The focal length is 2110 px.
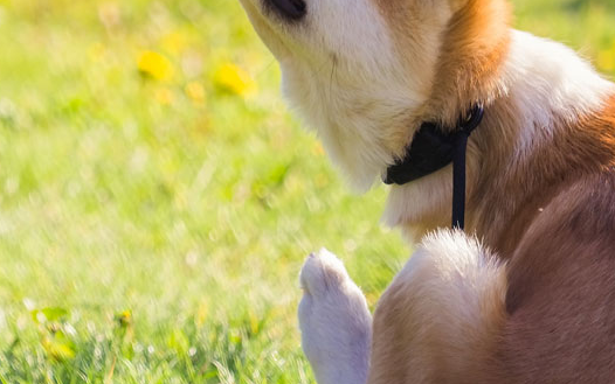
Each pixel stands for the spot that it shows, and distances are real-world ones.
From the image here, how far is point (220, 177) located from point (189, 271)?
170 cm

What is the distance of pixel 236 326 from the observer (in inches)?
258

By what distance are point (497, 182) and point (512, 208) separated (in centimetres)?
15

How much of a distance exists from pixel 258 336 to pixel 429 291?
221 centimetres

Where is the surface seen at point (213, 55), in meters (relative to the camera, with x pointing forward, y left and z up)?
(12.43, 0.56, 0.81)

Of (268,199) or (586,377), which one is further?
(268,199)

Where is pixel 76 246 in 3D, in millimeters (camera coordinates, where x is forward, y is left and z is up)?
(7971, 876, -209)

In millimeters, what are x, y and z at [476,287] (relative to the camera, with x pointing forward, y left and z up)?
(4104, -328, -186)

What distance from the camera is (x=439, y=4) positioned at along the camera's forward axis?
18.1 feet

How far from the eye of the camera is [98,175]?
9.34 metres

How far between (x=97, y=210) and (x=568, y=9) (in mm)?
5843

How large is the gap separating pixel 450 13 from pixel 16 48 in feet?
22.4

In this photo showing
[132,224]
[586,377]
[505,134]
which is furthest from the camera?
[132,224]

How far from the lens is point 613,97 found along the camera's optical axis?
5223mm

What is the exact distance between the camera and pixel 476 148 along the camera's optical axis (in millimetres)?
5232

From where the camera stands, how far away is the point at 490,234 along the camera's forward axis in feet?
16.2

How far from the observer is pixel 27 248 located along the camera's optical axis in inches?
307

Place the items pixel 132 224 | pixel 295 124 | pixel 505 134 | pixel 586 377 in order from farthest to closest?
pixel 295 124
pixel 132 224
pixel 505 134
pixel 586 377

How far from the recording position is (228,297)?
7.18 meters

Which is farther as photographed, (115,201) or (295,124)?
(295,124)

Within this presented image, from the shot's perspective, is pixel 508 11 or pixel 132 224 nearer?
pixel 508 11

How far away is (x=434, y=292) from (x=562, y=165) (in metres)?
0.76

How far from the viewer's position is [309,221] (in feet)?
28.5
